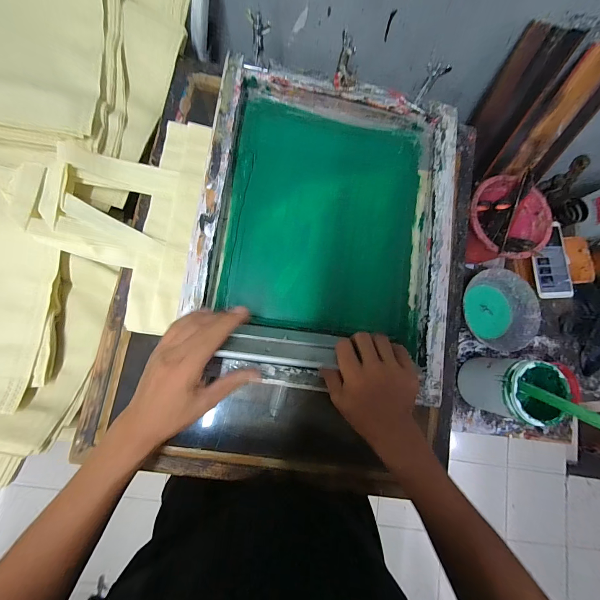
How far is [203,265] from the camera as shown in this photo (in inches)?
14.48

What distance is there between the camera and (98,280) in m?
0.414

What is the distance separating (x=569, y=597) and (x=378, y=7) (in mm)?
2122

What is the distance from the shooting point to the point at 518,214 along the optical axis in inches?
22.04

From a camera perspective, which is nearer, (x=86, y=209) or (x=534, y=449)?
(x=86, y=209)

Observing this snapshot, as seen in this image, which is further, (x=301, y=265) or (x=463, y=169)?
(x=463, y=169)

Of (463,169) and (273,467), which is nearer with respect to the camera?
(273,467)

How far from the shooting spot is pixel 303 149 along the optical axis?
1.462 ft

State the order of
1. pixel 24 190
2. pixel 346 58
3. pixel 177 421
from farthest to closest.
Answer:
pixel 346 58 → pixel 24 190 → pixel 177 421

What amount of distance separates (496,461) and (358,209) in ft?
5.044

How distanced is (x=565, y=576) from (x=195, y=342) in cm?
194.4

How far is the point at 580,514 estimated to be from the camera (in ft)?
4.343

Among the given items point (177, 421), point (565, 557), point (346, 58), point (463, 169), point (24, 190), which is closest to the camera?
point (177, 421)

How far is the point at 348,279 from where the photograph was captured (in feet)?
1.406

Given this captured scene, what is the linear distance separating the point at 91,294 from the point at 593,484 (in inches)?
81.87

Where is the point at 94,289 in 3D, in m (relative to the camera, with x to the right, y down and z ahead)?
(-0.293, -0.015, 0.415)

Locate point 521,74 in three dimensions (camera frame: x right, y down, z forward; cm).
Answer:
(35.4, -36.1, 46.6)

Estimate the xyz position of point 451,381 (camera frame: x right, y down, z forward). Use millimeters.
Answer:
(222, 120, 426)

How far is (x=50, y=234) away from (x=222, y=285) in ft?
0.703

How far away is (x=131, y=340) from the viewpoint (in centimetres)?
39.5

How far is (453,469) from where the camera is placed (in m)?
1.438

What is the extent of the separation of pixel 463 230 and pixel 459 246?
0.027 meters

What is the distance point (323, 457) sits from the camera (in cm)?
55.4
